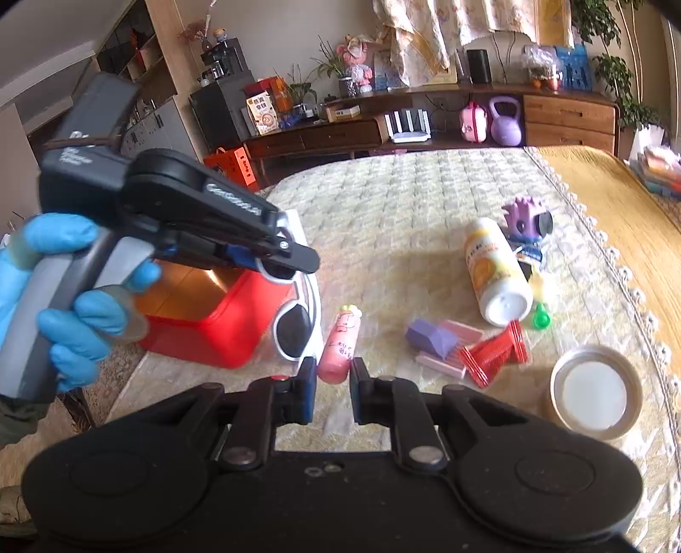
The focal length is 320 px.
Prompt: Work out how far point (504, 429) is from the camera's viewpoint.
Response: 60 millimeters

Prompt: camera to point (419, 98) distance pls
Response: 1616 millimeters

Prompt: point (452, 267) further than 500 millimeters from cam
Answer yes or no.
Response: no

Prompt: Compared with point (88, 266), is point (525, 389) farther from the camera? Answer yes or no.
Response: yes

